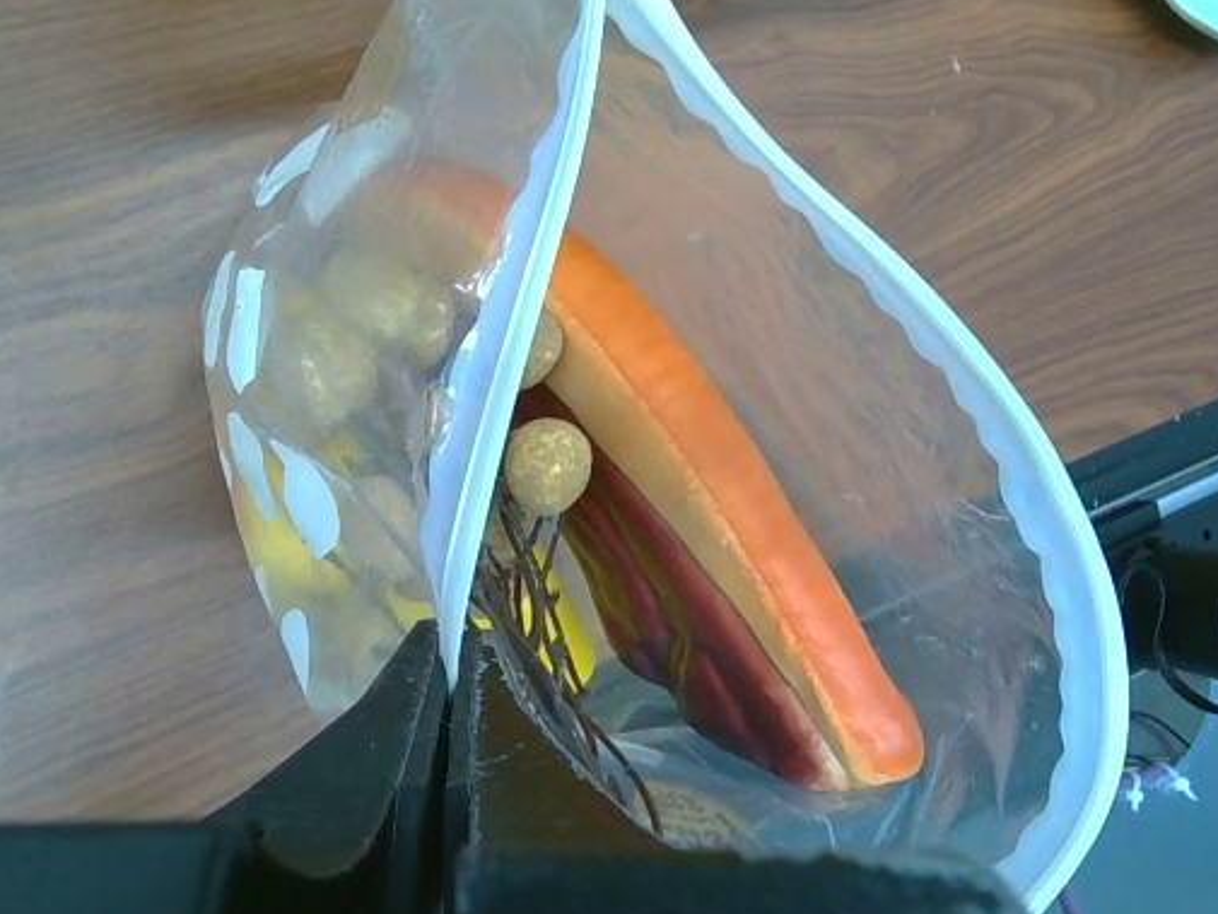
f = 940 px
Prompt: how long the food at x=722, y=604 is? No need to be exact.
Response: Roughly 128 millimetres at its longest.

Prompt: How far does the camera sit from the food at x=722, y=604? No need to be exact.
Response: That's 238 millimetres.

